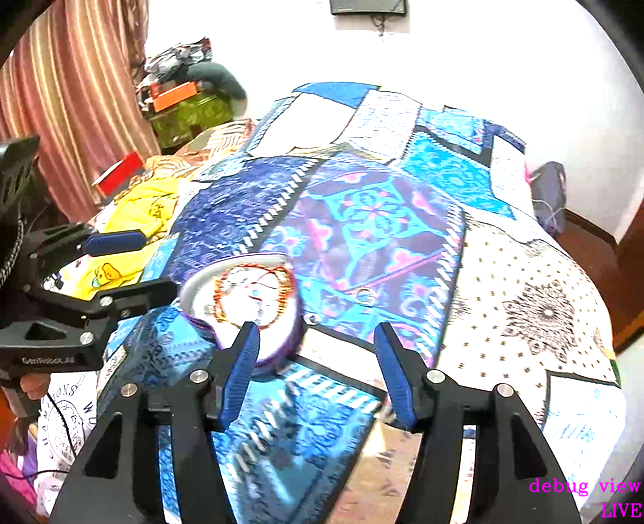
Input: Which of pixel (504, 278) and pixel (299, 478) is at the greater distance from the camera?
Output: Pixel (504, 278).
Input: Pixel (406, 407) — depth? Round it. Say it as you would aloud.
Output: Seven centimetres.
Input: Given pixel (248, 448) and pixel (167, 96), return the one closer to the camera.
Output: Pixel (248, 448).
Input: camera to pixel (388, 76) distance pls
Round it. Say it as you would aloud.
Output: One hundred three centimetres.
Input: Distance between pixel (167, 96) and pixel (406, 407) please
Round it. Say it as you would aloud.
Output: One hundred seventy-two centimetres.
